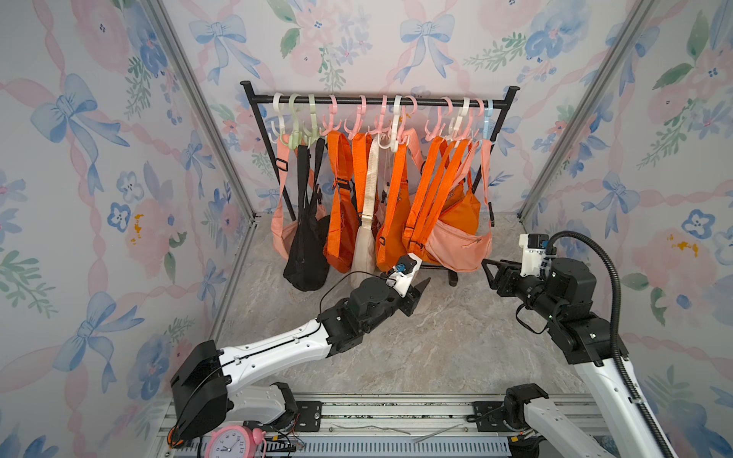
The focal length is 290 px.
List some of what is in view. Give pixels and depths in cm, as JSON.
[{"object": "black crossbody bag", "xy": [306, 260], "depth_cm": 84.3}]
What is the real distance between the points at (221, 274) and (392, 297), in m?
0.743
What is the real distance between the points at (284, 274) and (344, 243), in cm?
24.0
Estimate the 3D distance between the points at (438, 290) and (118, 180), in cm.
91.6
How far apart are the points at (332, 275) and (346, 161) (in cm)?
42.6
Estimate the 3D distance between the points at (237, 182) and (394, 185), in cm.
68.6
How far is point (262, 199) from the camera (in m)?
1.212
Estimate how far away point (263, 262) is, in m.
1.078
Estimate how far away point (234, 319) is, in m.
0.934
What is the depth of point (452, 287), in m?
1.018
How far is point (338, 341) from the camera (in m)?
0.536
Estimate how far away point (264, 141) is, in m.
0.777
